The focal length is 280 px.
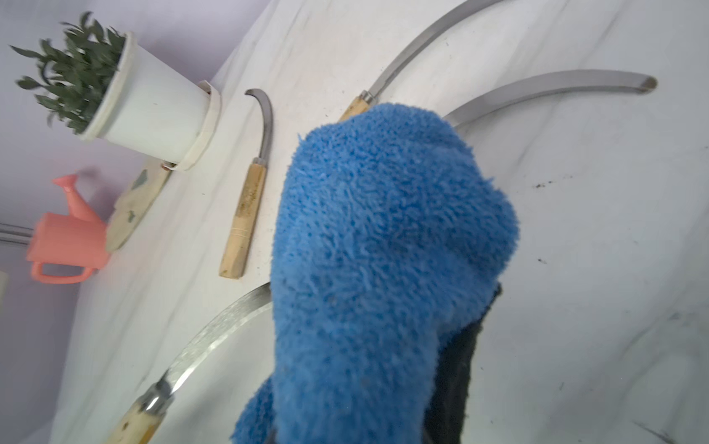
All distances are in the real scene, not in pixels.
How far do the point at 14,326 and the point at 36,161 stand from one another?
1.121ft

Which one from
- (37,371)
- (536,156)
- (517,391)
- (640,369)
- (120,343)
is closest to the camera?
(640,369)

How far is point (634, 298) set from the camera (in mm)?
144

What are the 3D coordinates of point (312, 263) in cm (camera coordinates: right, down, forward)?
(-1.0, 0.8, 6.5)

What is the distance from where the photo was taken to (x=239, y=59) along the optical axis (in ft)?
1.587

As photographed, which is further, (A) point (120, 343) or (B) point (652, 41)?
(A) point (120, 343)

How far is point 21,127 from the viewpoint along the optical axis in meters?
0.506

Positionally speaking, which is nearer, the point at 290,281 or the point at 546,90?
the point at 290,281

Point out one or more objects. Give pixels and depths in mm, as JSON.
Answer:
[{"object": "blue rag", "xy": [382, 241], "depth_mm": 63}]

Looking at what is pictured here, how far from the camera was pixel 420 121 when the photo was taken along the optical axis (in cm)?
8.4

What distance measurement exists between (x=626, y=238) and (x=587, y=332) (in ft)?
0.161

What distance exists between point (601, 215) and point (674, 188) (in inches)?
1.19

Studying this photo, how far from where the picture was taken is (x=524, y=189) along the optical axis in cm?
18.2

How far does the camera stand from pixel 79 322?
0.617m

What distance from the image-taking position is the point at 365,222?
0.065 metres

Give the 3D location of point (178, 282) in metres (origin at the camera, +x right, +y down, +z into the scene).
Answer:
(-0.255, 0.080, 0.405)

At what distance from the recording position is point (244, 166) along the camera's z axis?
38.4cm

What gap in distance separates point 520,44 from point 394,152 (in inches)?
7.86
